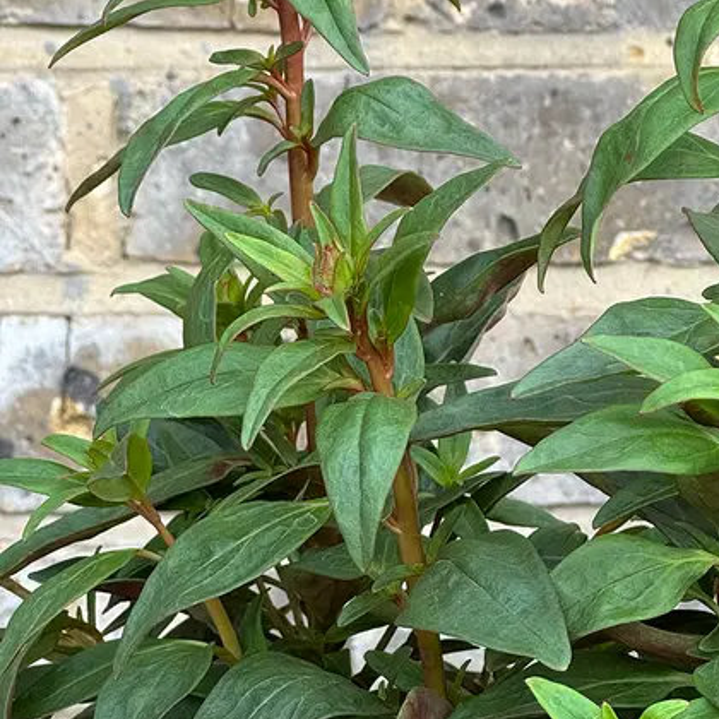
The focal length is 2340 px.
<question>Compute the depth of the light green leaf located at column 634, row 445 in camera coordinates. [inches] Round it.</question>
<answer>The camera is 19 in from the light green leaf located at column 634, row 445.</answer>
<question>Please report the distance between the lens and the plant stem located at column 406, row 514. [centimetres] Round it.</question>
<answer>Close to 53 cm.</answer>
